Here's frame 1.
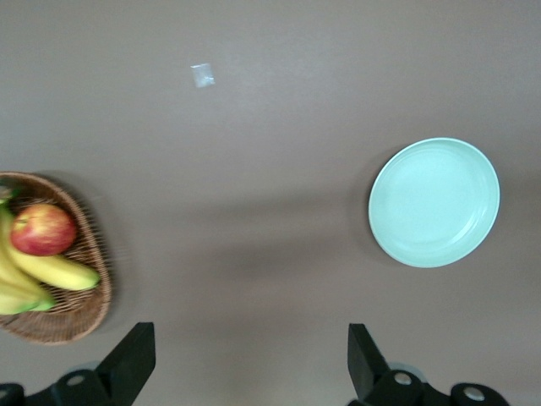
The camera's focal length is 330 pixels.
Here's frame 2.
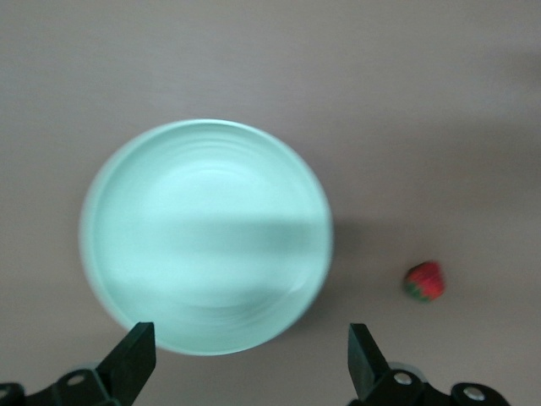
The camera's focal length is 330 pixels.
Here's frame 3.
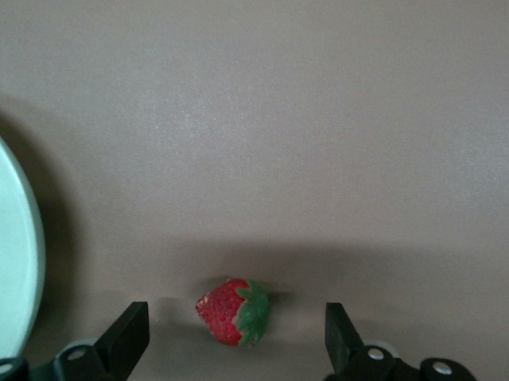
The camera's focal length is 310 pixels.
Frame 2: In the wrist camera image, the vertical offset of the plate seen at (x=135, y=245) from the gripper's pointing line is 18 millimeters up.
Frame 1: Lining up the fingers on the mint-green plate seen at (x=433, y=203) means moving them 259 millimeters to the right and 37 millimeters up.
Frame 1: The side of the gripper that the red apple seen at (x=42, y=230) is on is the left.
